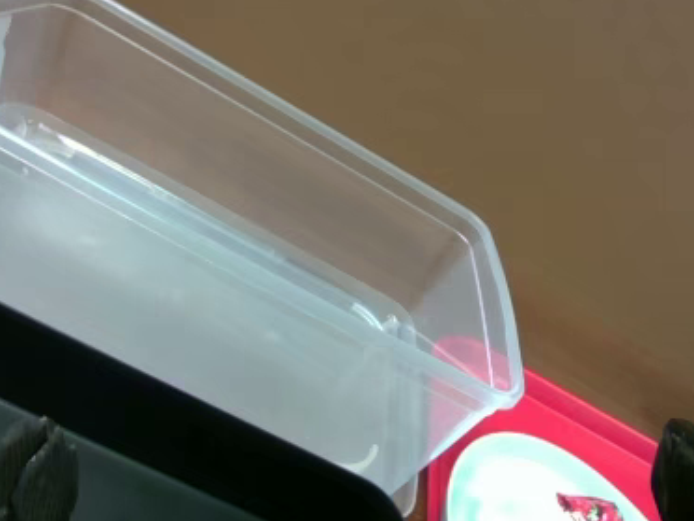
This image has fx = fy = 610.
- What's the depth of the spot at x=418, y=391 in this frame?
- 26.3 cm
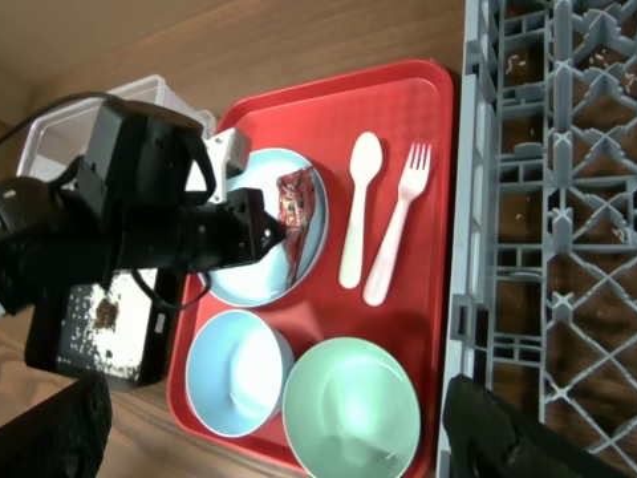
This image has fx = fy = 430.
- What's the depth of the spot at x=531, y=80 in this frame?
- 39.8 cm
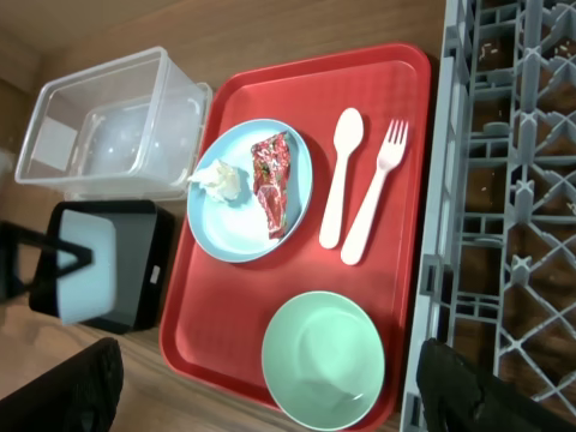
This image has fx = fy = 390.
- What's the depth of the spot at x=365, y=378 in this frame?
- 36.7 cm
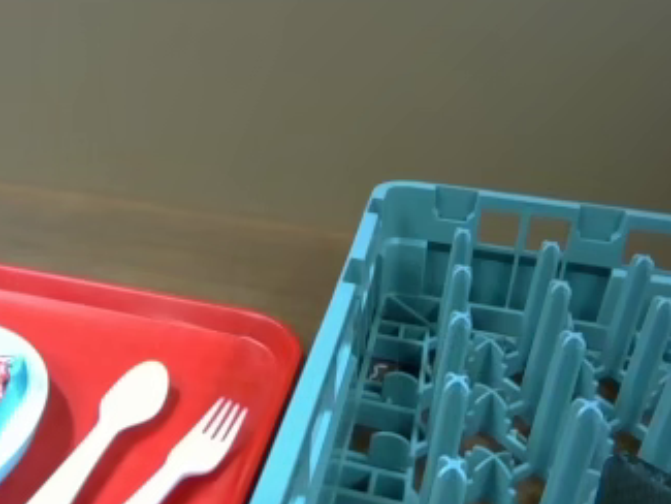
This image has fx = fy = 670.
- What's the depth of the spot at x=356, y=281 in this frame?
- 35.7 cm
